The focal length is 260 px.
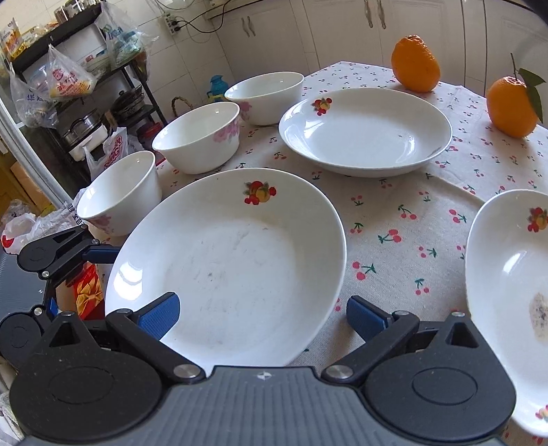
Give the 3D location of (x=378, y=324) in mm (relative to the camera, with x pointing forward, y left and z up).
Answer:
(96, -44, -42)

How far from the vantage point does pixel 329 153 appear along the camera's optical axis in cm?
26.0

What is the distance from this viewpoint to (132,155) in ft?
0.919

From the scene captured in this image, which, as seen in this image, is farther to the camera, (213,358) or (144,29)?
(144,29)

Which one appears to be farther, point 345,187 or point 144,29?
point 144,29

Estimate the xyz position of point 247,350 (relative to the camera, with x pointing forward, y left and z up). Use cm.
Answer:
(14.5, 1.6, -7.8)

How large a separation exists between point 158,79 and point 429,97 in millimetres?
1678

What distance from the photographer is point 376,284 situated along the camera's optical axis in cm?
15.8

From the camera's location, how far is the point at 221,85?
1.519 meters

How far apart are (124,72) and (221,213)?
1.610 metres

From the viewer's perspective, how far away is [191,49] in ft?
4.699

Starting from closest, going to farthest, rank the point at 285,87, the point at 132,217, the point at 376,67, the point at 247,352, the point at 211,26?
the point at 247,352
the point at 132,217
the point at 285,87
the point at 376,67
the point at 211,26

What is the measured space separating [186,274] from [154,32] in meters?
1.779

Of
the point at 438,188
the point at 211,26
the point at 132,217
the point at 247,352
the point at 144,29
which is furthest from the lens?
the point at 211,26

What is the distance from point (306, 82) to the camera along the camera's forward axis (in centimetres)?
42.5

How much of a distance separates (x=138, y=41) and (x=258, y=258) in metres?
1.273

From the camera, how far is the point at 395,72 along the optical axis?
1.076ft

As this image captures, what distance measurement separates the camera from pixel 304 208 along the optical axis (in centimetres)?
18.7

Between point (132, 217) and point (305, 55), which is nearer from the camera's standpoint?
point (132, 217)

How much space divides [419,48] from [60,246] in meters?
0.501

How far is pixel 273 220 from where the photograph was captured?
207mm

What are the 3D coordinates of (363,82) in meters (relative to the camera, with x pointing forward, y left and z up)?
(0.382, -0.157, 0.245)

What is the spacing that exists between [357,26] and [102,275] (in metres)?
1.217
